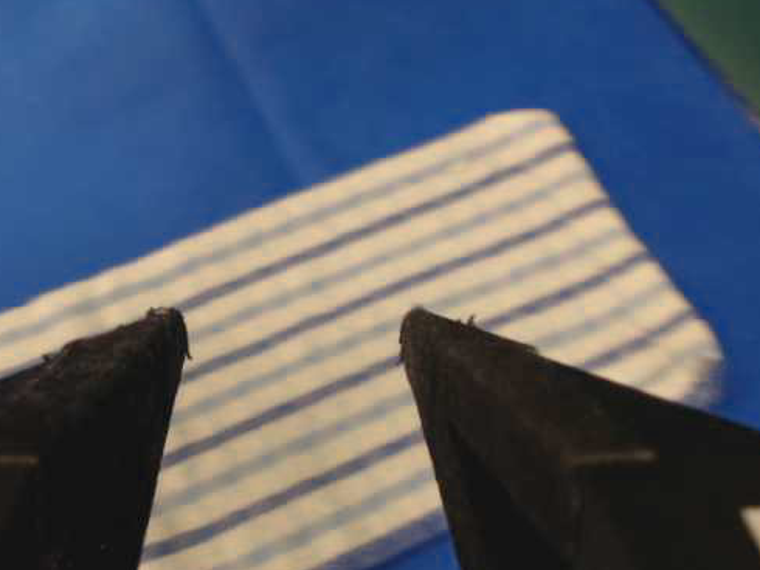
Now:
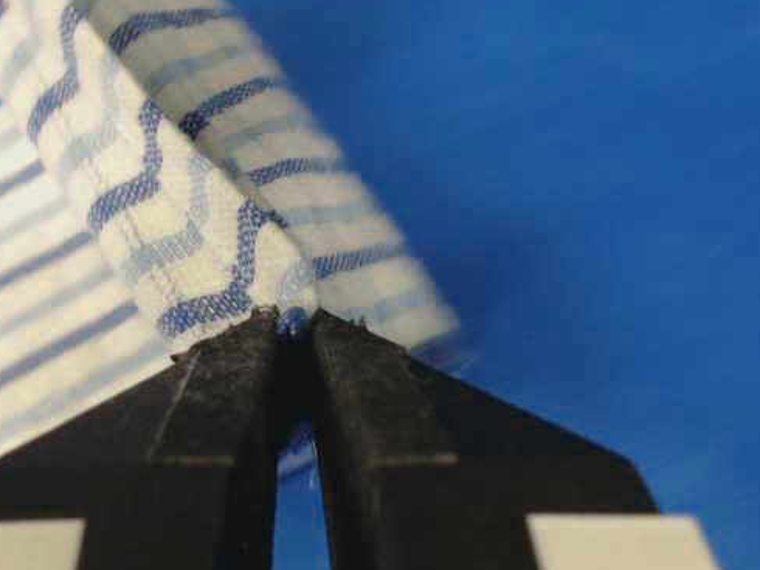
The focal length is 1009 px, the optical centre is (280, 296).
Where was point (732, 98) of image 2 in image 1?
out of view
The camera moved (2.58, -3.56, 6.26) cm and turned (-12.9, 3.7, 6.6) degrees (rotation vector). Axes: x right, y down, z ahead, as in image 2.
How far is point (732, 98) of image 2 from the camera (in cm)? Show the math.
Same point in image 1: out of view, so can't triangulate
Estimated depth ≈ 28.7 cm
